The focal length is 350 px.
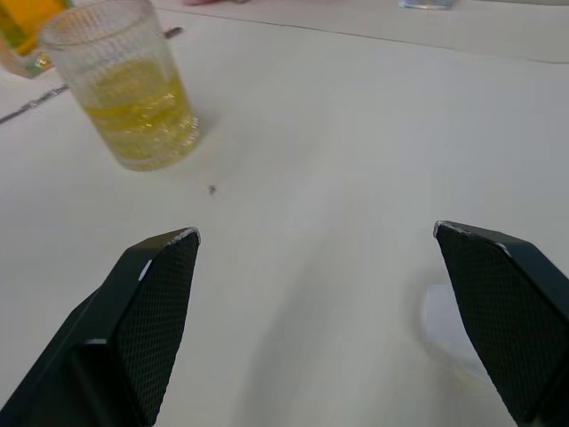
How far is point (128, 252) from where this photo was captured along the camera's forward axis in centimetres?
7.2

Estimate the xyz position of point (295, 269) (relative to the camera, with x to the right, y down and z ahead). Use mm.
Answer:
(6, 30, 183)

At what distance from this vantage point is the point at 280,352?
0.16 m

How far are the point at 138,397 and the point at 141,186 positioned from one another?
0.676 feet

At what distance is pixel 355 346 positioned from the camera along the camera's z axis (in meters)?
0.15

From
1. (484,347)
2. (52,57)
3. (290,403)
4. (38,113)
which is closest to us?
(484,347)

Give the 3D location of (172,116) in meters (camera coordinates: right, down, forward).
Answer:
(-0.076, -0.065, 0.238)

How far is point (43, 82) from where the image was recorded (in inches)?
14.41

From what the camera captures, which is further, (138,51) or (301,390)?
(138,51)

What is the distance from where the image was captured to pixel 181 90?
9.52 inches

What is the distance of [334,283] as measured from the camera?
0.18m

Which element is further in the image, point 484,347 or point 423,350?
point 423,350

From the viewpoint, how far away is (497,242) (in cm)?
7.4

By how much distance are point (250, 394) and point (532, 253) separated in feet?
0.39

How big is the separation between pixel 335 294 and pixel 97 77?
0.597ft

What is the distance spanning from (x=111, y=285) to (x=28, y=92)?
39.5 centimetres

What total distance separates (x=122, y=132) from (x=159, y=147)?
25 mm

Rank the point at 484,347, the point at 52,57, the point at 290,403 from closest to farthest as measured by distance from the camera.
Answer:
1. the point at 484,347
2. the point at 290,403
3. the point at 52,57

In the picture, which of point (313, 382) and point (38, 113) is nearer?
point (313, 382)

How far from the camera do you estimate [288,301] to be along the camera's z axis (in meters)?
0.17

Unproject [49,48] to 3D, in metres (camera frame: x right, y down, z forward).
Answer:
(-0.133, -0.093, 0.197)

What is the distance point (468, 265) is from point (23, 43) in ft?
1.48

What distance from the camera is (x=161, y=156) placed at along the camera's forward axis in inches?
9.75
